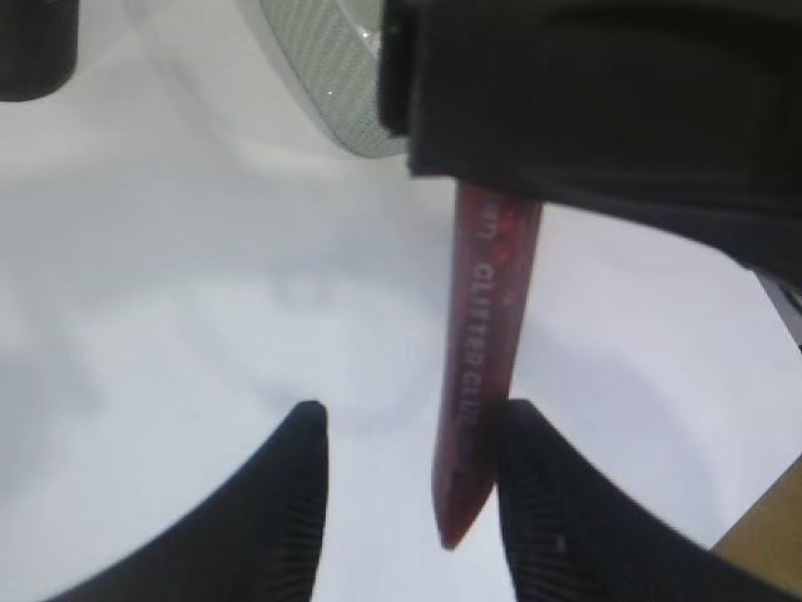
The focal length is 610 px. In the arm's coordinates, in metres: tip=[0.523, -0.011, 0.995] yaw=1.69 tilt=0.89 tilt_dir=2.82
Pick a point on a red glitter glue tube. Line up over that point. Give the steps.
Red glitter glue tube: at (483, 378)
Spot straight below the gripper: (184, 509)
Error right in the picture ≈ 0.006 m
Error up in the picture ≈ 0.010 m
Picture right, in the arm's axes = (cos(yaw), sin(yaw)) = (cos(1.69), sin(1.69)) = (-0.119, 0.993)
Picture up, in the arm's axes = (-sin(yaw), cos(yaw)) = (-0.993, -0.119)
Move = error right × picture right + error up × picture up = 0.006 × (-0.119, 0.993) + 0.010 × (-0.993, -0.119) = (-0.011, 0.005) m
New position = tip + move = (0.523, -0.011) + (-0.011, 0.005) = (0.512, -0.006) m
Length of the move = √((-0.011)² + 0.005²) = 0.012 m
Lined up to begin with (within 0.02 m)? 0.012 < 0.02, so yes
